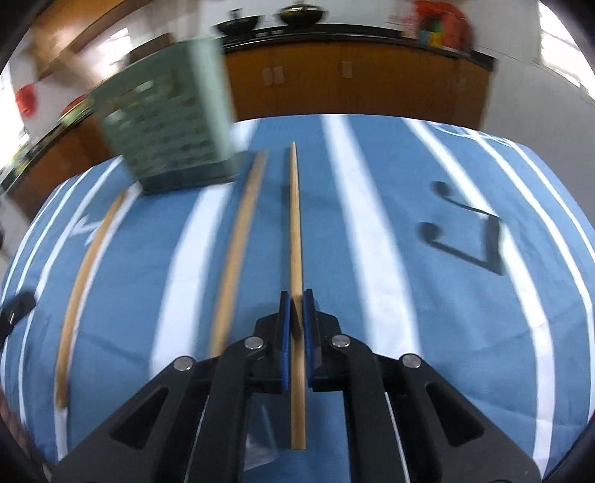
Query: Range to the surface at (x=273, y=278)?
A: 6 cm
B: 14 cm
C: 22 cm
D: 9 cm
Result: B: 14 cm
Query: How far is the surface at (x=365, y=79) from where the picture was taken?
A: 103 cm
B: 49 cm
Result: A: 103 cm
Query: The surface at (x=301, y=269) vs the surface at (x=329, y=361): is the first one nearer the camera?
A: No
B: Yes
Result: A: No
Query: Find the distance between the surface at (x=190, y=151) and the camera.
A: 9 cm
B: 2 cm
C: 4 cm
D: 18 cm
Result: D: 18 cm
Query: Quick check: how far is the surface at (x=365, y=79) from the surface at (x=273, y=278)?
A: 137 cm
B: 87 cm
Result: A: 137 cm
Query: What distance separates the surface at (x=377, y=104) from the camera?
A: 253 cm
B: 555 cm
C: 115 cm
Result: C: 115 cm
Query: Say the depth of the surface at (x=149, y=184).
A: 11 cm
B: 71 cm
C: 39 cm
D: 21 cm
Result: D: 21 cm
